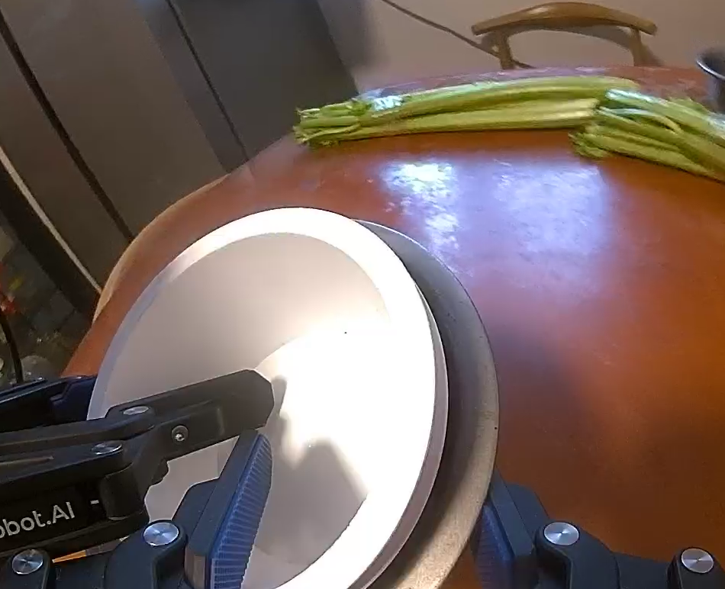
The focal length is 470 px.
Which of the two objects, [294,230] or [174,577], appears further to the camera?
[294,230]

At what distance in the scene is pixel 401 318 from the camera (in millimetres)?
102

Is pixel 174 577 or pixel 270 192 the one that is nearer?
pixel 174 577

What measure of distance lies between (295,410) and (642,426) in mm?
175

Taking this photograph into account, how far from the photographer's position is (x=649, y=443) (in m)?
0.194

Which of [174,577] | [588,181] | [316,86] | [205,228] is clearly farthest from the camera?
[316,86]

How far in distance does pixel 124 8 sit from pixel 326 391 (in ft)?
2.989

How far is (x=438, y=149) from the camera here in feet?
1.585

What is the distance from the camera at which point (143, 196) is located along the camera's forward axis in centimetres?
108.1

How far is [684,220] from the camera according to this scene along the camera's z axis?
294mm

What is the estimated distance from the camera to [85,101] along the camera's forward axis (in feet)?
2.938

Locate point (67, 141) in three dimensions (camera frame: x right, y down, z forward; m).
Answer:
(-0.782, -0.417, 1.028)

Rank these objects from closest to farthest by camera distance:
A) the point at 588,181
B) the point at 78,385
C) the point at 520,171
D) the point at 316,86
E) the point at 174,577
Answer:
the point at 174,577 < the point at 78,385 < the point at 588,181 < the point at 520,171 < the point at 316,86

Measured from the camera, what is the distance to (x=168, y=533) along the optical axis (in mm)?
73

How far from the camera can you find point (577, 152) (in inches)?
15.70

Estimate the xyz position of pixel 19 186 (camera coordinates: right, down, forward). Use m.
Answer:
(-1.178, -0.389, 1.276)

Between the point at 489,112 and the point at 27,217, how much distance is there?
5.303 feet

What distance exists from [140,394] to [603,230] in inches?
12.47

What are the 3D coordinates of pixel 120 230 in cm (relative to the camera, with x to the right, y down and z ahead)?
(-70.1, -19.2, 123.5)

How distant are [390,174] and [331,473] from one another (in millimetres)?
385

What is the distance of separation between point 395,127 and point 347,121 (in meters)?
0.063

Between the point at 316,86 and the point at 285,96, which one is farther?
the point at 316,86

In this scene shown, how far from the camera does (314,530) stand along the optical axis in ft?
0.401
